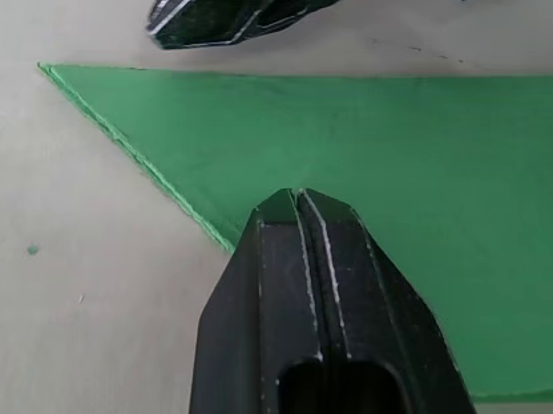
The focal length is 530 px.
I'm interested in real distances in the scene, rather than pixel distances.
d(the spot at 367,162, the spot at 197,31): 5 centimetres
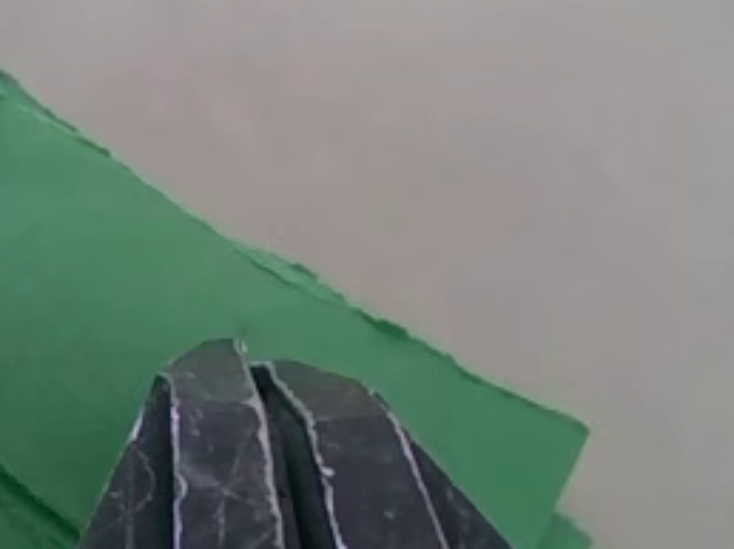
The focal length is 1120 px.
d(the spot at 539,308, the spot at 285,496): 6 centimetres
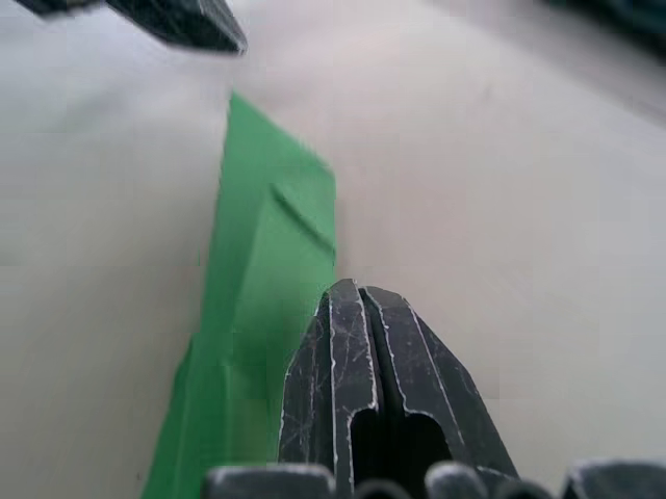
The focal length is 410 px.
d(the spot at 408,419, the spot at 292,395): 2 centimetres
